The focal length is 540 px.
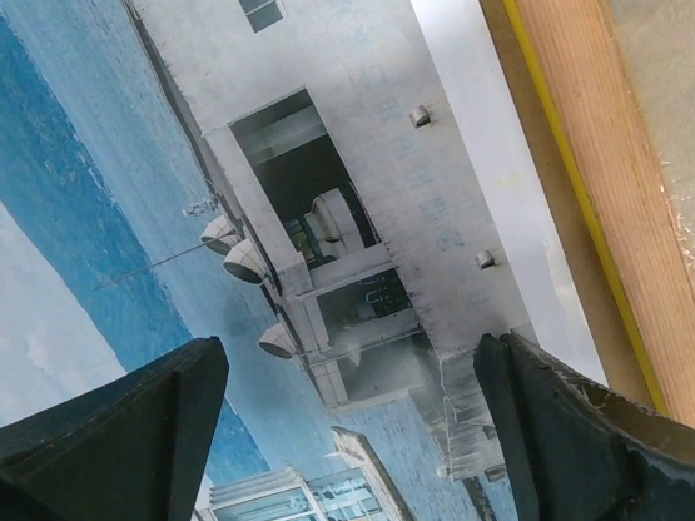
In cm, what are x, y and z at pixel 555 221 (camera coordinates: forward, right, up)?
(13.4, 5.3, 1.0)

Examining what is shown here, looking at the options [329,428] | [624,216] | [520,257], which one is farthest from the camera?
[329,428]

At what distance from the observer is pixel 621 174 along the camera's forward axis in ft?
0.37

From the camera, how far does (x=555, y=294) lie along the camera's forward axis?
5.53 inches

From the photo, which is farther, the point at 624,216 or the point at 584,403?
the point at 624,216

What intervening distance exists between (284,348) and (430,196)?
63mm

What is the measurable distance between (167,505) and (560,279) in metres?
0.11

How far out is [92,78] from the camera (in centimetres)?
14.3

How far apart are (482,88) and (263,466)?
0.13 m

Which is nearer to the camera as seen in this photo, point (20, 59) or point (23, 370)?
point (20, 59)

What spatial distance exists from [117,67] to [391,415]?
0.400ft

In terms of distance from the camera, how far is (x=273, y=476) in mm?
178

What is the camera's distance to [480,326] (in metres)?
0.15

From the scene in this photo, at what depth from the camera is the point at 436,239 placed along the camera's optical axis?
0.463 ft

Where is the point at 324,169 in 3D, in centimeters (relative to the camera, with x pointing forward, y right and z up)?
(14.0, -0.6, 2.3)

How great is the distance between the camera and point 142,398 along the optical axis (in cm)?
10.2

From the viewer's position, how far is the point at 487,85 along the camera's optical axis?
126 mm

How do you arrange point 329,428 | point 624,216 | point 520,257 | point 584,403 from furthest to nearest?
point 329,428, point 520,257, point 624,216, point 584,403

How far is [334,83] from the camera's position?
13.2 cm

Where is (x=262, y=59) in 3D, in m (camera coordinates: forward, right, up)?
(0.134, -0.021, 0.050)

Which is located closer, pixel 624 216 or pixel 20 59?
pixel 624 216

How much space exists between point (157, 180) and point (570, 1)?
112 millimetres

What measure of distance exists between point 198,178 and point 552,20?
96mm
